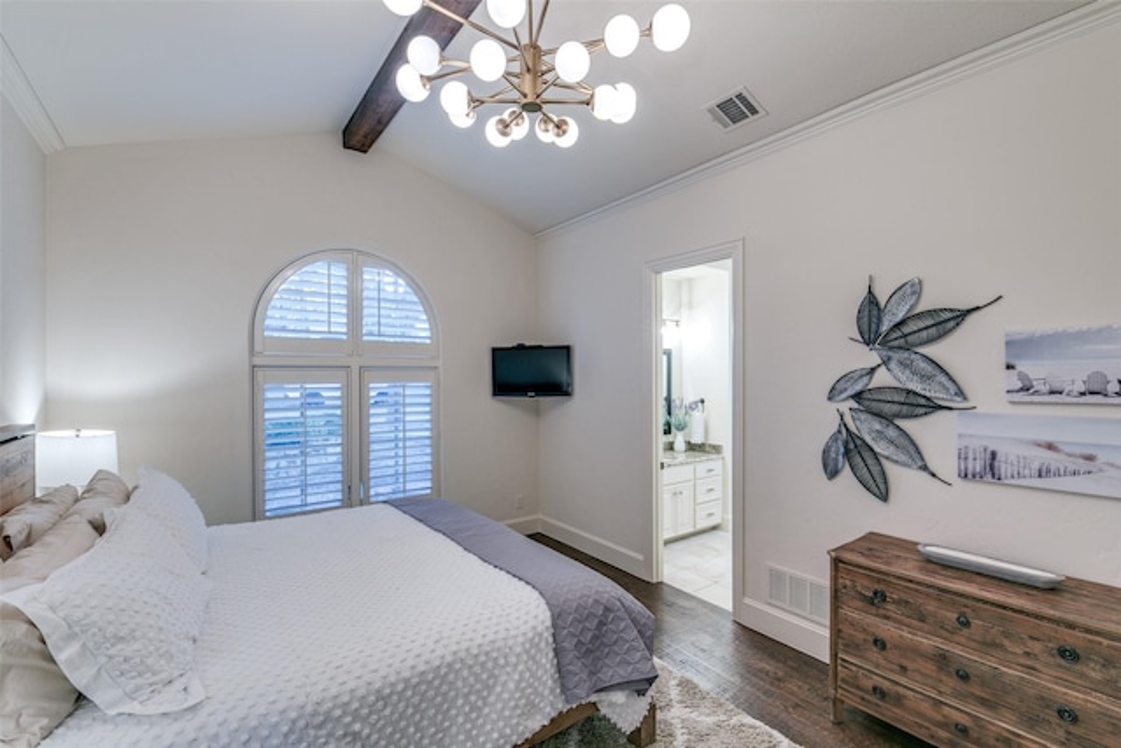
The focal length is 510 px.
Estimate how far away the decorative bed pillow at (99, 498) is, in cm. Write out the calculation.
Edge pixels: (119, 475), (86, 520)
Actual size ~ 24.0 cm
Size in the image = sqrt((119 - 86)**2 + (520 - 475)**2) = 56 px
Depth = focal length * actual size / size in the image = 510 * 24.0 / 56 = 218.6 cm
